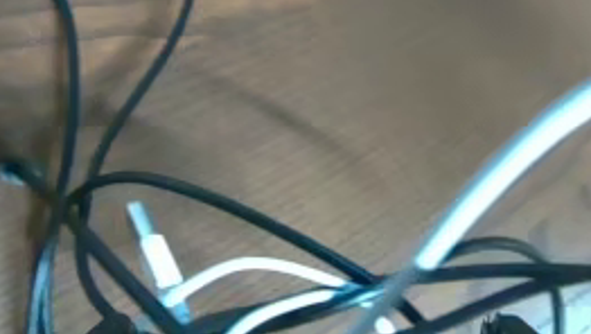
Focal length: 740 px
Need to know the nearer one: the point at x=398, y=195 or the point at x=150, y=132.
the point at x=150, y=132
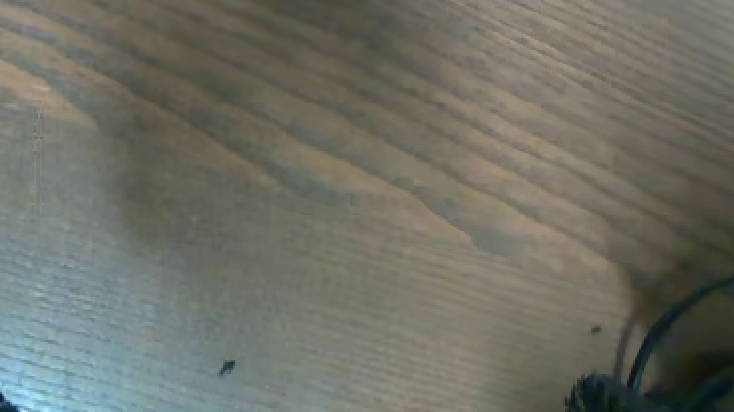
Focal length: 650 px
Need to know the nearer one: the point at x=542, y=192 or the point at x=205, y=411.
the point at x=205, y=411
